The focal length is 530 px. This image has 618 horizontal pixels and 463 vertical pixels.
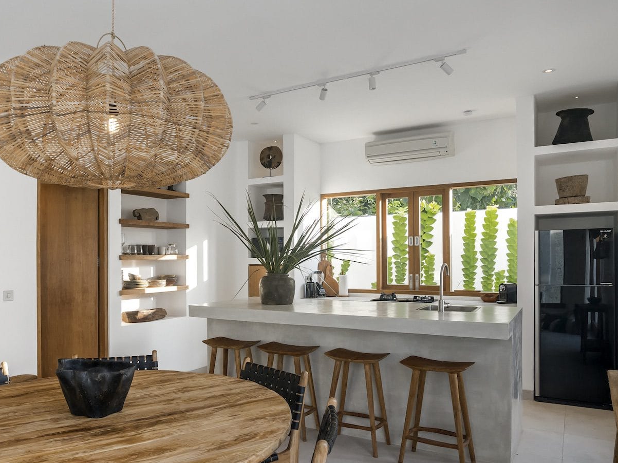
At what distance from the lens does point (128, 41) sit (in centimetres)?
343

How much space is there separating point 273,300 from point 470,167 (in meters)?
3.01

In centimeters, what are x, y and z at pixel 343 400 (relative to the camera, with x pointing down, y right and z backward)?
(120, 23, -373)

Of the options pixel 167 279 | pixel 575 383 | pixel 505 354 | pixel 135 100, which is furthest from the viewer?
pixel 167 279

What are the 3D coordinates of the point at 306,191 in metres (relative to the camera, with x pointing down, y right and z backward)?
(-0.46, -0.06, -6.35)

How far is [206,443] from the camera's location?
4.93 feet

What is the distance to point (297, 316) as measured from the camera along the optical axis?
144 inches

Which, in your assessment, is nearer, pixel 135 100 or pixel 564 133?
pixel 135 100

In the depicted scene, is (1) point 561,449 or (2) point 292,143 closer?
(1) point 561,449

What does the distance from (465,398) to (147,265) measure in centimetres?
357

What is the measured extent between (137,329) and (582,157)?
14.5 ft

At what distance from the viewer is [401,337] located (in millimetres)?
3618

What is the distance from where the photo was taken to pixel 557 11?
10.9 feet

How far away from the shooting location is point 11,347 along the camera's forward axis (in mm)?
3620

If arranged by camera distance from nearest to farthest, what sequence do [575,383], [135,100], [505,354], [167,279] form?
[135,100]
[505,354]
[575,383]
[167,279]

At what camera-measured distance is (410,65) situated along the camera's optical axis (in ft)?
13.4

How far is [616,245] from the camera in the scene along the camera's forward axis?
4.68 metres

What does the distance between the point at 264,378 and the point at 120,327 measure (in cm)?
277

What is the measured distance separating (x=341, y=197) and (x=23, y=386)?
4.97m

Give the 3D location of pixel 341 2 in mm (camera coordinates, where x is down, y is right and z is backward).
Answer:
(-1266, 166, -3068)

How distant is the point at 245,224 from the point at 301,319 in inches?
121

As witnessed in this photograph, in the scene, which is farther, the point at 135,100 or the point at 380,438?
the point at 380,438

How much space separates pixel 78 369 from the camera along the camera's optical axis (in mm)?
1814
